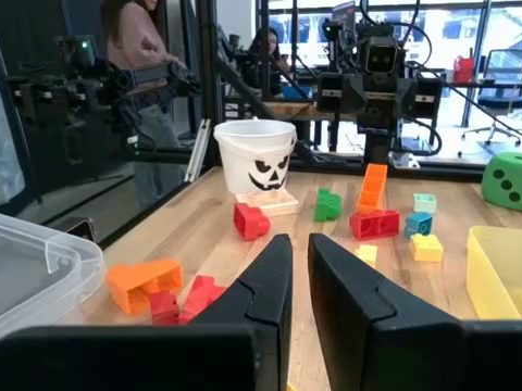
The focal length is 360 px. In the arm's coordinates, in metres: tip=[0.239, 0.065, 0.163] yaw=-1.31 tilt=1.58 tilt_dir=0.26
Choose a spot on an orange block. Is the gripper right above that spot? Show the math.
Orange block: at (139, 280)
Going straight down, the gripper lands: below the image
Error right in the image: about -0.151 m
Error up in the image: about 0.204 m
Image right, in the arm's axes = (cos(yaw), sin(yaw)) = (cos(-1.31), sin(-1.31)) = (0.258, -0.966)
Image up, in the arm's axes = (-sin(yaw), cos(yaw)) = (0.966, 0.258)
Move = error right * image right + error up * image up = -0.151 * (0.258, -0.966) + 0.204 * (0.966, 0.258) = (0.158, 0.198) m
New position = tip + move = (0.239, 0.065) + (0.158, 0.198) = (0.397, 0.263) m
Length of the move = sqrt(0.158^2 + 0.198^2) = 0.253 m
Lined up (within 0.02 m)? 0.253 >= 0.02, so no
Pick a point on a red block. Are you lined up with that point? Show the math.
Red block: at (376, 224)
Going straight down, the gripper lands: below the image
Error right in the image: about 0.123 m
Error up in the image: about 0.350 m
Image right, in the arm's axes = (cos(yaw), sin(yaw)) = (cos(-1.31), sin(-1.31)) = (0.258, -0.966)
Image up, in the arm's axes = (-sin(yaw), cos(yaw)) = (0.966, 0.258)
Move = error right * image right + error up * image up = 0.123 * (0.258, -0.966) + 0.350 * (0.966, 0.258) = (0.370, -0.029) m
New position = tip + move = (0.239, 0.065) + (0.370, -0.029) = (0.609, 0.036) m
Length of the move = sqrt(0.370^2 + (-0.029)^2) = 0.371 m
Lined up (within 0.02 m)? 0.371 >= 0.02, so no
